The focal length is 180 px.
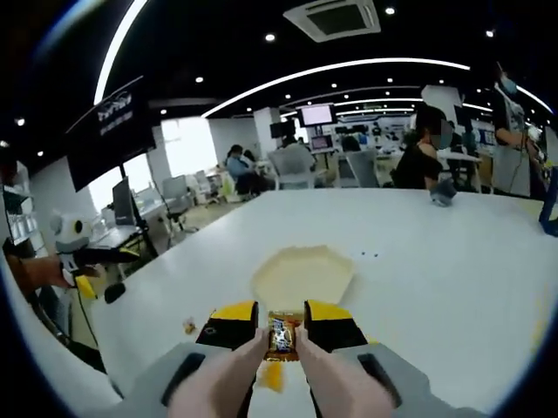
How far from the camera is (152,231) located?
83.61 inches

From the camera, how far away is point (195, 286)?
415mm

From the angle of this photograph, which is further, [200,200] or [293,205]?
[200,200]

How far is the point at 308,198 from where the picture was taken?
921 millimetres

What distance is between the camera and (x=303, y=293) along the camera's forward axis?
13.39 inches

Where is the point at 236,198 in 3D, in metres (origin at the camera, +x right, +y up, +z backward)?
(-0.993, 0.367, -3.937)

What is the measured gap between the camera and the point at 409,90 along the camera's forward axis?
12.263 feet

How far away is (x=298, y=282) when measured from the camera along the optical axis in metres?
0.373

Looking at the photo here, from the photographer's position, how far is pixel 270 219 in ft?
2.472

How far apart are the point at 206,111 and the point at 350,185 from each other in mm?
4875

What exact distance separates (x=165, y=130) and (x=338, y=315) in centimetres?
549.5

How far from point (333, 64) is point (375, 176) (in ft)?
9.693

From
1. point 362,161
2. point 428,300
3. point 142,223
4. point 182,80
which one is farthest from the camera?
point 182,80

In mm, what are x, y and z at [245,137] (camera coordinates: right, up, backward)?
(-1323, 2832, -6122)

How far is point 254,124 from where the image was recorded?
641.0 centimetres

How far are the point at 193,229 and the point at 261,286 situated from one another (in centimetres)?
292.6

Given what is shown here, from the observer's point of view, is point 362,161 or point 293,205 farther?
point 362,161
